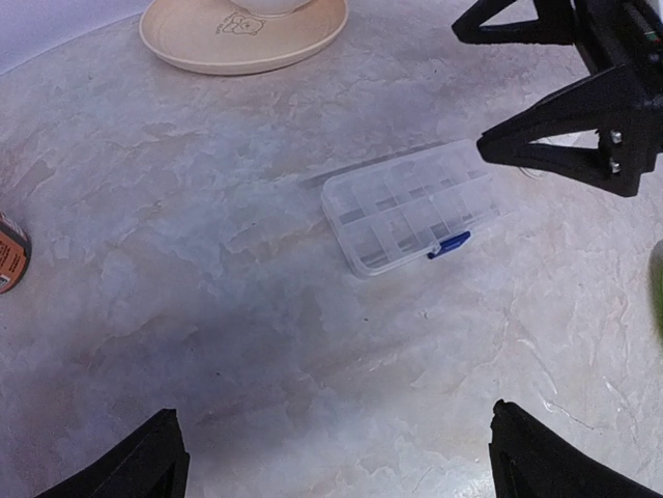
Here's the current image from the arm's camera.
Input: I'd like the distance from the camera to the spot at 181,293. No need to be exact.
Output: roughly 20 centimeters
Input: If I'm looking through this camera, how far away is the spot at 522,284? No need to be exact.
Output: roughly 23 centimeters
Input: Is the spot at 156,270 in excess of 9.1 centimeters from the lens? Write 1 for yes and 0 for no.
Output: 1
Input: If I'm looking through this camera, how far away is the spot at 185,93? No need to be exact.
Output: roughly 27 centimeters
